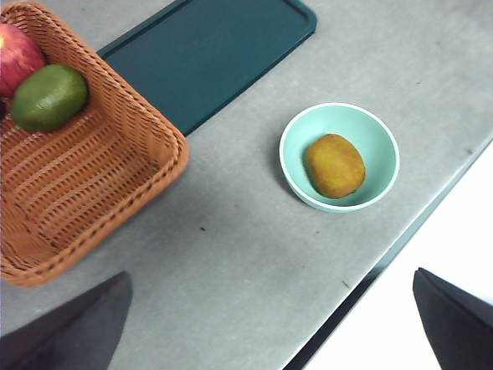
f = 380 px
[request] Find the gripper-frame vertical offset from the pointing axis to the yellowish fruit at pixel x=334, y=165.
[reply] 42 mm down
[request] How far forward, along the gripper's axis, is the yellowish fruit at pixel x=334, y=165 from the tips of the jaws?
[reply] around 267 mm
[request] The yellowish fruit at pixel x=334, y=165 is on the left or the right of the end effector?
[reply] right
